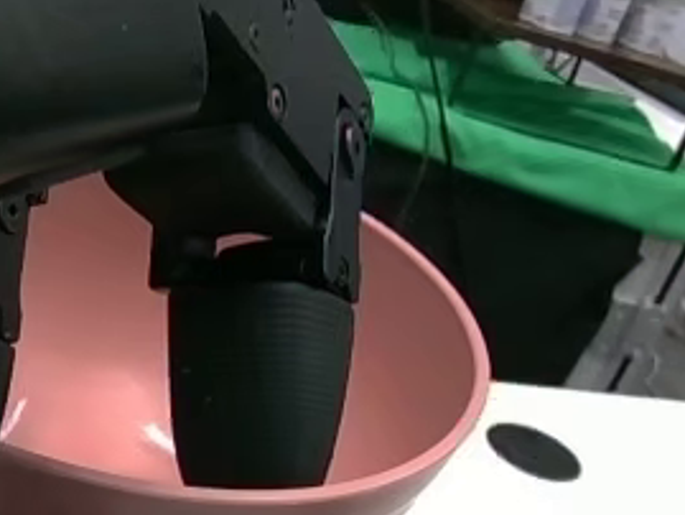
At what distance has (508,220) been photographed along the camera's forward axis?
3.200ft

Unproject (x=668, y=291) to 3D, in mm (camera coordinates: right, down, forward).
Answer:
(336, 39, 1096)

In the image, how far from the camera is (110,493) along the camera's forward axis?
0.12 meters

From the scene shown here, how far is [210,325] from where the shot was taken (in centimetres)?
14.4

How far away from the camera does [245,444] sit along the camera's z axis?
0.462 feet

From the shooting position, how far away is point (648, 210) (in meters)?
1.02

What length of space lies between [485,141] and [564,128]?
0.405ft

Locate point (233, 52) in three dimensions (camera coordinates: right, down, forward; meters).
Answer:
(-0.012, -0.022, 0.114)

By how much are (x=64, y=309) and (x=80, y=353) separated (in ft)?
0.03

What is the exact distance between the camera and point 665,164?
3.394 ft

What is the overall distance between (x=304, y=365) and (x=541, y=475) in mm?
465

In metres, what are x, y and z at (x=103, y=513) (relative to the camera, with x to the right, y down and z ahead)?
(-0.029, 0.032, 0.120)

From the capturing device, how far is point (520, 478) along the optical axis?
56.9 centimetres

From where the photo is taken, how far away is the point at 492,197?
95.9cm

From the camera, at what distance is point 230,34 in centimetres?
11.2
